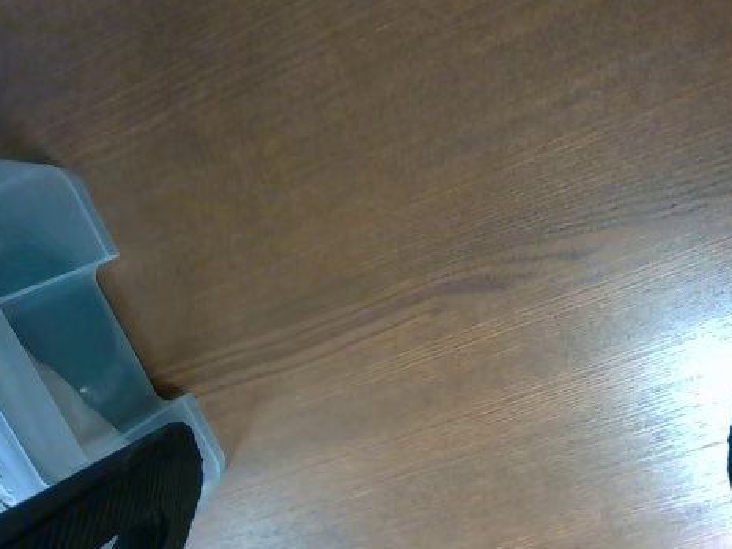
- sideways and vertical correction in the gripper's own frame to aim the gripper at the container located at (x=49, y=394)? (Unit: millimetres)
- The in-plane displacement from the gripper axis to the container located at (x=49, y=394) amounts to 186 millimetres to the left and 84 millimetres down.
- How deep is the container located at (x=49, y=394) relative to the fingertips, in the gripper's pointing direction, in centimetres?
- Roughly 11.9 centimetres ahead of the tips.
